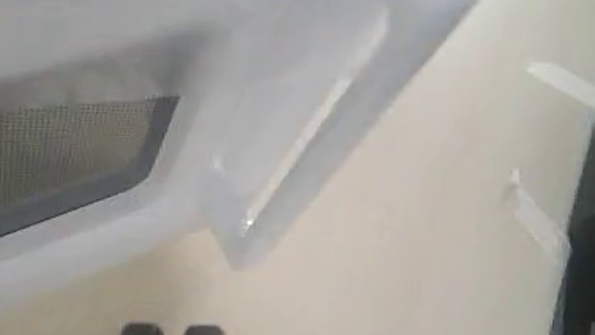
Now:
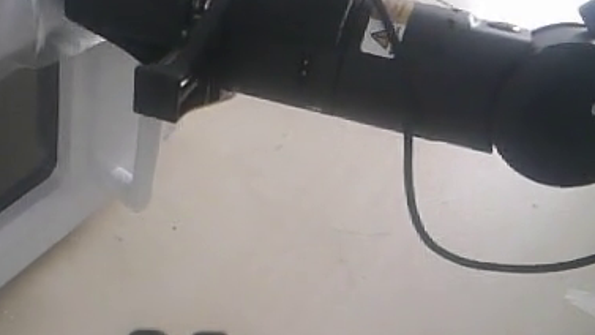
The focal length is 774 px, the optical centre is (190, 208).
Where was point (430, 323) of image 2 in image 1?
[391, 112]
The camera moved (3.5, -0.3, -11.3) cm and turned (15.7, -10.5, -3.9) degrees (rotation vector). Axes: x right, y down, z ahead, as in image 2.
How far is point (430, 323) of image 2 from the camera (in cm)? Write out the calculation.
Same point in image 1: (391, 112)
Lens distortion: small
Corrected for the turn = (391, 112) rotated by (-15.7, 10.5, 3.9) degrees = (554, 347)
Shift in x = 554 - 430 = 124 px
Pixels from centre = 554 - 190 = 364 px
Depth = (focal length * move right - pixels from centre * move ahead) / shift = (774 * 3.5 - 364 * (-11.3)) / 124 = (2709 - (-4113.2)) / 124 = 6822.2 / 124 = 55.0 cm
